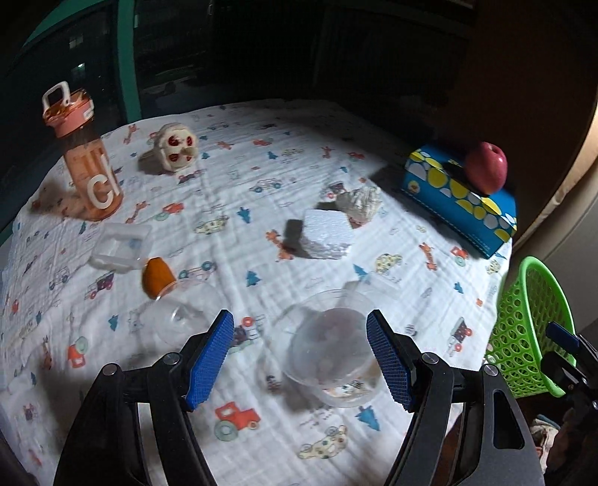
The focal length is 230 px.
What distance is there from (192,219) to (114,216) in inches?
5.89

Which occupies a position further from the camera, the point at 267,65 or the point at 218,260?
the point at 267,65

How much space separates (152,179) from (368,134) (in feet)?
1.76

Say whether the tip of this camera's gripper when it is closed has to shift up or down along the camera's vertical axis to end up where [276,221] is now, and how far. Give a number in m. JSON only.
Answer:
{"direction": "up", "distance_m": 0.079}

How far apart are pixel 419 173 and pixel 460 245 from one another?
14.1cm

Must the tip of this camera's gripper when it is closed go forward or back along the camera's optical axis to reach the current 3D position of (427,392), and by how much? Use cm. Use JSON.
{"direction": "back", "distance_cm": 7.4}

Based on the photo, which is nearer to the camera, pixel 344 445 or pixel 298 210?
pixel 344 445

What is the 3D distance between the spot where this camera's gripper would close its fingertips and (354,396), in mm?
94

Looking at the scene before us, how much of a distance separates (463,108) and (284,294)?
1.672 feet

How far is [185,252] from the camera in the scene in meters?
0.26

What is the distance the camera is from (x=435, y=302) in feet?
0.83

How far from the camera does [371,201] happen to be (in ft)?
0.94

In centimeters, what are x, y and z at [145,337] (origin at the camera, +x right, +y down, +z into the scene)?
(-16.0, 8.7, 19.0)

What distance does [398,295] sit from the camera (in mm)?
257

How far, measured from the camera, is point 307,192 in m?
0.35

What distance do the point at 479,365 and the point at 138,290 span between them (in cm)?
42.6

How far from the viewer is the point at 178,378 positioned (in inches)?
2.60

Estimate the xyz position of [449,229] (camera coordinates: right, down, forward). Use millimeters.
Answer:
(266, -44, 343)

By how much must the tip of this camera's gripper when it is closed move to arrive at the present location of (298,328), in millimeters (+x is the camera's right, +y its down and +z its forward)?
(0, 39, 93)

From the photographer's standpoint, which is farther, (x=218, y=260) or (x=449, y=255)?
(x=449, y=255)

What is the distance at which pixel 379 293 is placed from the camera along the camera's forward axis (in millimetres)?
257

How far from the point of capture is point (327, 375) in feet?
0.54

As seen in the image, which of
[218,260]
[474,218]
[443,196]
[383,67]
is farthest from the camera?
[383,67]

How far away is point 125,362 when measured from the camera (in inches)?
6.65

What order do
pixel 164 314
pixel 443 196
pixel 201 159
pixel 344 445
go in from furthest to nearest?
pixel 201 159 → pixel 443 196 → pixel 164 314 → pixel 344 445

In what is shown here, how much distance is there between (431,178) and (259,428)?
1.341 ft

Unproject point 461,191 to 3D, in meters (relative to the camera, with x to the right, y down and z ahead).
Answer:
(0.260, -0.100, 0.289)
